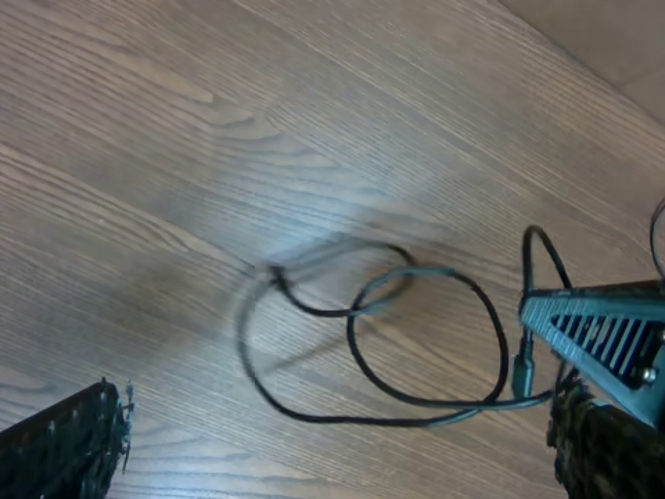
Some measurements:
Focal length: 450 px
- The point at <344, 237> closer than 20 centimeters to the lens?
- No.
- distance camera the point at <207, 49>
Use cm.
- 41 centimeters.
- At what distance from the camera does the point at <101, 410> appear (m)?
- 0.09 meters.
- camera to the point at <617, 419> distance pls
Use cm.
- 8 centimeters.
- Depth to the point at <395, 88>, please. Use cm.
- 46 centimeters.
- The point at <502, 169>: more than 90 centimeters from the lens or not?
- No.
